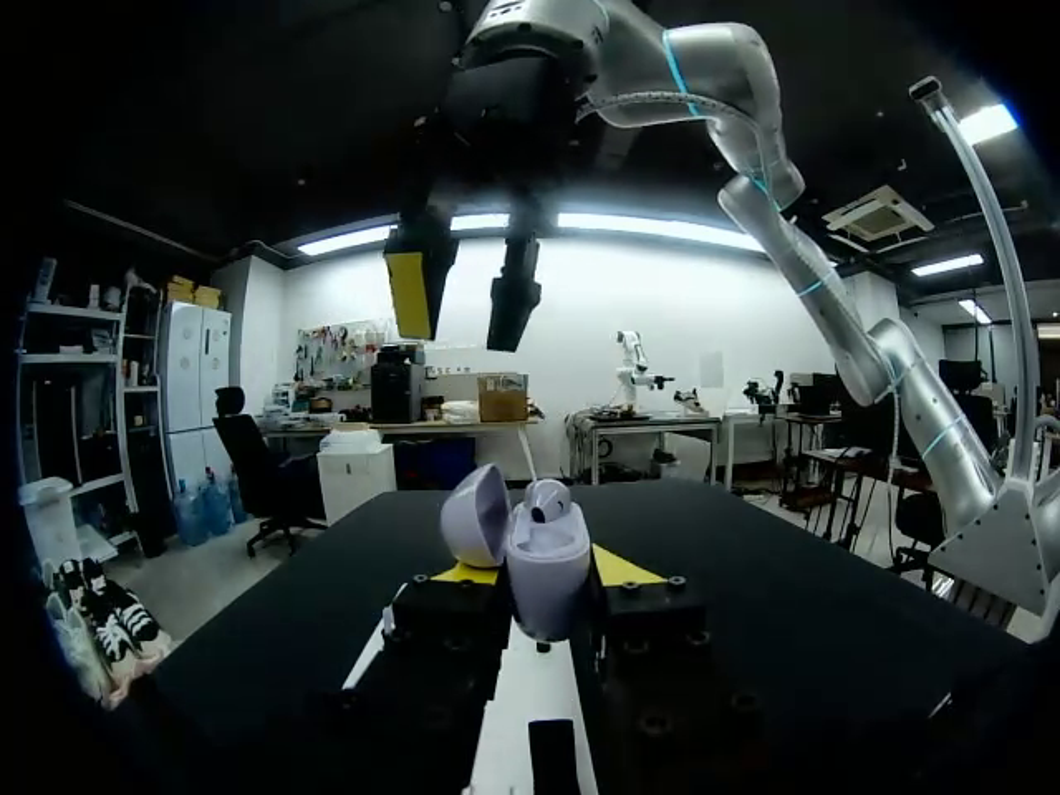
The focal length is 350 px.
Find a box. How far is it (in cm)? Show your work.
Position in the image: (502, 390)
Endpoints: (503, 373), (503, 421)
Apparent size = 421 - 373 = 48 px
Physical size: about 34.5 cm
Depth = focal length * physical size / apparent size = 350 * 34.5 / 48 = 251.6 cm
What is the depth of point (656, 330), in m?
3.146
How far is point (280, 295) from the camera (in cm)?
286.3
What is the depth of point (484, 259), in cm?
304.5
